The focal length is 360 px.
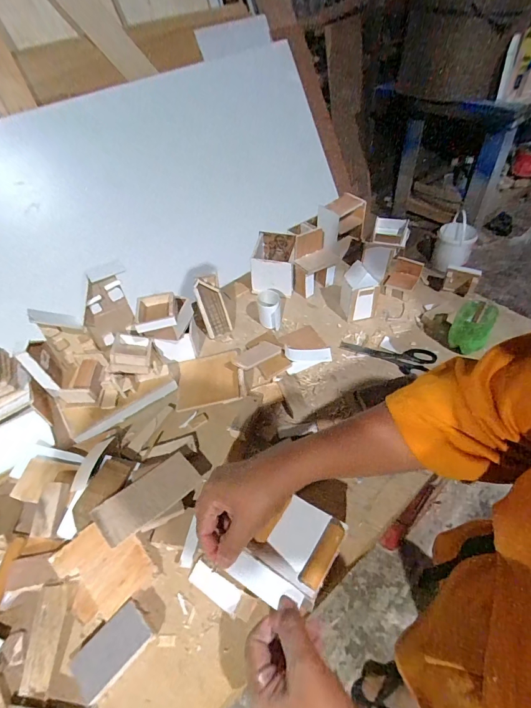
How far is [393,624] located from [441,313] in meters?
0.891

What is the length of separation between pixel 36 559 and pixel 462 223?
2.114 metres

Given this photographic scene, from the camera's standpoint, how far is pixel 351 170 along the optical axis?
81.98 inches

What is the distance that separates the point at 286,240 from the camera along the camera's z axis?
0.728 m

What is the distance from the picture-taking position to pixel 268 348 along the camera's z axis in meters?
0.610

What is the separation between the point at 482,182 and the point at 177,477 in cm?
243.5

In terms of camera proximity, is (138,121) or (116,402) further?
(138,121)

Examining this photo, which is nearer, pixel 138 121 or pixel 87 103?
pixel 87 103

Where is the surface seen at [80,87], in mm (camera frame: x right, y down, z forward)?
(-547, -786, 1075)

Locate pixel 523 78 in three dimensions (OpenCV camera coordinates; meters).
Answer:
(1.100, -1.174, 1.554)

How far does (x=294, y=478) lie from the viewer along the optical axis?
0.339 meters

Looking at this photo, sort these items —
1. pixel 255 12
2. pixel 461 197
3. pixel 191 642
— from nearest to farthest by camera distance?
pixel 191 642 < pixel 255 12 < pixel 461 197

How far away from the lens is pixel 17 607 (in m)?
0.407

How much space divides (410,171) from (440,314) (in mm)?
2109

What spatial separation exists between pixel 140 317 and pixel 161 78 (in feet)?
3.070

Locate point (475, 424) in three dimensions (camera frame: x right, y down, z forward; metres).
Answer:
(0.186, 0.062, 0.322)

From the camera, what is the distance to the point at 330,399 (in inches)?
22.14

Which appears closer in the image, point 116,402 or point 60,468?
point 60,468

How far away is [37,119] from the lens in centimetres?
93.8

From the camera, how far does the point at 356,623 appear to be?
1.010 meters

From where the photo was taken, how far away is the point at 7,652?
375mm

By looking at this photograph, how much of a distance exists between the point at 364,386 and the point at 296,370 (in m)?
0.110

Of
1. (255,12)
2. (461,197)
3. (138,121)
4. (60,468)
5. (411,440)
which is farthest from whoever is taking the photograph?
(461,197)
